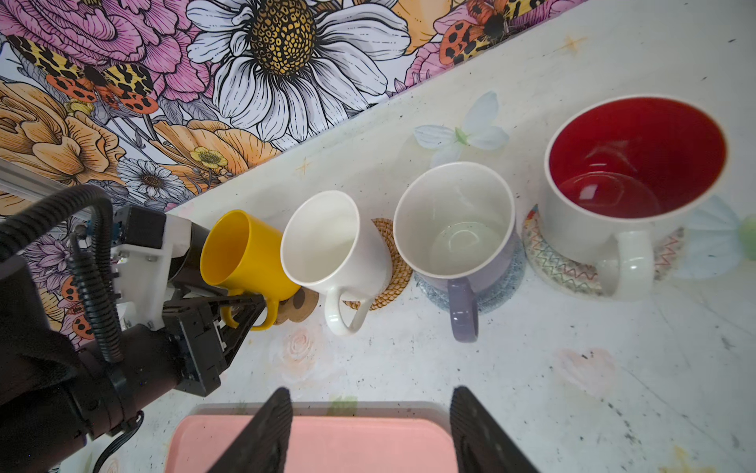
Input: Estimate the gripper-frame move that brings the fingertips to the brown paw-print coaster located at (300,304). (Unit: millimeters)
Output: It's 86 millimeters left, 122 millimeters down and 213 millimeters forward in the gripper's frame.
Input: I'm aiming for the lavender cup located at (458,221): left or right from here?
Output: Right, no doubt.
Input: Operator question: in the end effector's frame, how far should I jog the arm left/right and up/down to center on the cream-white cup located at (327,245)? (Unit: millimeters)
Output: To center the cream-white cup located at (327,245) on the tool axis, the gripper moves 42 millimeters left and 32 millimeters down.
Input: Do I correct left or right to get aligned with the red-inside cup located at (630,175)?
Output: Right!
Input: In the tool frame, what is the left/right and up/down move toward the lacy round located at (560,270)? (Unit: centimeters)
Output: To line the gripper up with the lacy round located at (560,270) in its own frame, it should move 16.3 centimeters right and 2.7 centimeters down.
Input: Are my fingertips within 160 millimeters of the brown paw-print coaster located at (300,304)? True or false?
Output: false
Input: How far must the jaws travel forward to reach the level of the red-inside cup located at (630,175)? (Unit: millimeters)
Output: Looks like 140 millimeters.
